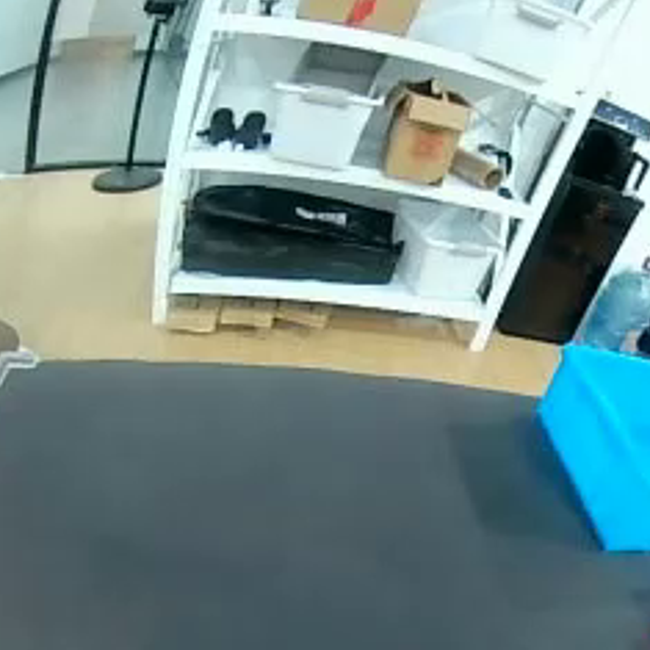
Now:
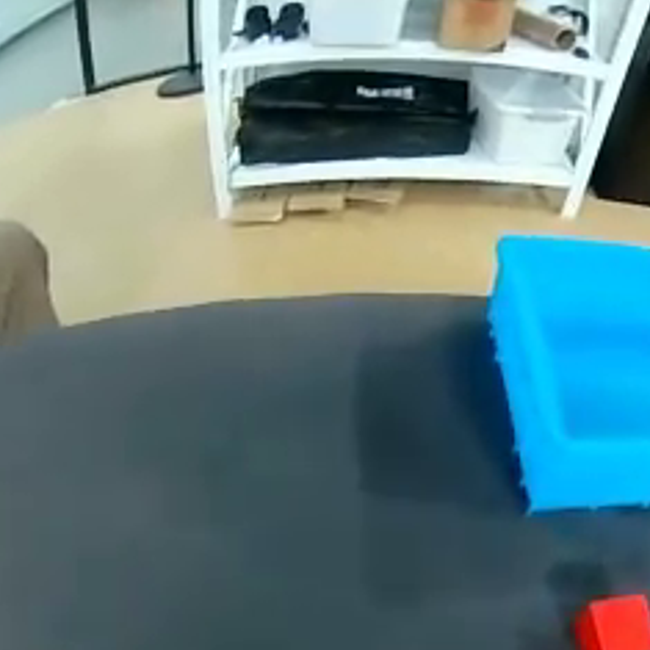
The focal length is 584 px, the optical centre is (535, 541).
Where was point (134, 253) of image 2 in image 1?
[69, 343]
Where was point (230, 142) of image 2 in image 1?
[175, 245]
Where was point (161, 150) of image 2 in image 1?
[93, 245]
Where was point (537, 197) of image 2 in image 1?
[447, 330]
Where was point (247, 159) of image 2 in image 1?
[188, 265]
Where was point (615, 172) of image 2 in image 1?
[518, 309]
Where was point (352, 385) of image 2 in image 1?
[446, 449]
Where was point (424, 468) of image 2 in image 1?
[521, 515]
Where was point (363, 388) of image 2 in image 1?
[456, 452]
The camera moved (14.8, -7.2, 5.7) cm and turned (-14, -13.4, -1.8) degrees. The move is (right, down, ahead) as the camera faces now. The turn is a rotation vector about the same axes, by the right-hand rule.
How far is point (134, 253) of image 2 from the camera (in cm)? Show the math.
Match in image 1: (69, 343)
Lens distortion: too large to triangulate
Depth by eye: about 124.2 cm
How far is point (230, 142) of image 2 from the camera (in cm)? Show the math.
Match in image 1: (175, 245)
Lens distortion: too large to triangulate
Depth by eye: about 120.9 cm
